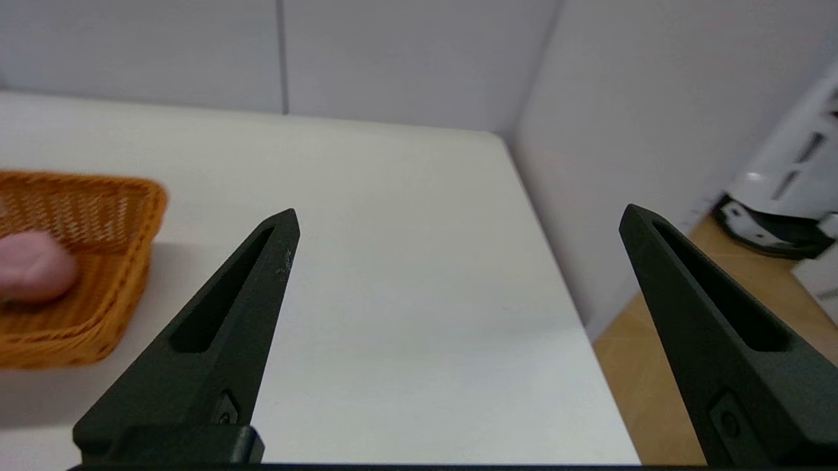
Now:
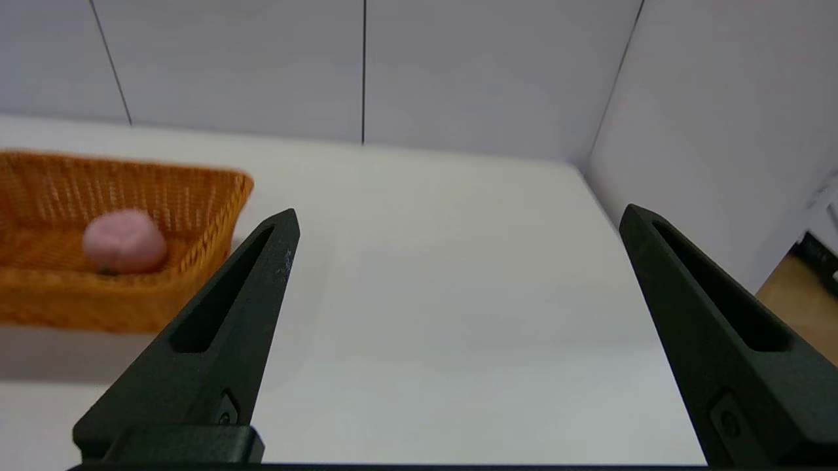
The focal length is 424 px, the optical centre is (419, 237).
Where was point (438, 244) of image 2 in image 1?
[365, 241]
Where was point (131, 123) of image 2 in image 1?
[7, 88]
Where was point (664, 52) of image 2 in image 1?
[585, 41]
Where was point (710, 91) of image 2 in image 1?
[619, 96]
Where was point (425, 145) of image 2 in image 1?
[352, 116]
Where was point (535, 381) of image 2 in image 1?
[449, 383]
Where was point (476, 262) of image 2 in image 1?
[401, 260]
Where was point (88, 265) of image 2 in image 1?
out of view
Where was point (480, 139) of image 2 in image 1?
[409, 110]
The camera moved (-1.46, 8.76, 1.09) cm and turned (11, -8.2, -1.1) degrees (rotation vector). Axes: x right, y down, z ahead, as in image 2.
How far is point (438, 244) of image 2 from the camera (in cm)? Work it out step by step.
Match in image 1: (365, 241)
Lens distortion: small
Without the rotation = (365, 241) rotated by (-11, 8.2, 1.1) degrees = (425, 323)
Shift in y = 323 - 244 = 79 px
Pixels from centre = 323 - 237 = 86 px
Depth = (focal length × move down - pixels from centre × move ahead) / shift = (424 × 8.76 - 86 × 1.09) / 79 = (3714.24 - 93.74) / 79 = 3620.5 / 79 = 45.8 cm
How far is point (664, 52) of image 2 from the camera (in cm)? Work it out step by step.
Match in image 1: (585, 41)
Lens distortion: small
Without the rotation = (585, 41) rotated by (-11, 8.2, 1.1) degrees = (648, 127)
Shift in y = 127 - 52 = 75 px
Pixels from centre = 127 - 237 = -110 px
Depth = (focal length × move down - pixels from centre × move ahead) / shift = (424 × 8.76 - (-110) × 1.09) / 75 = (3714.24 - (-119.9)) / 75 = 3834.14 / 75 = 51.1 cm
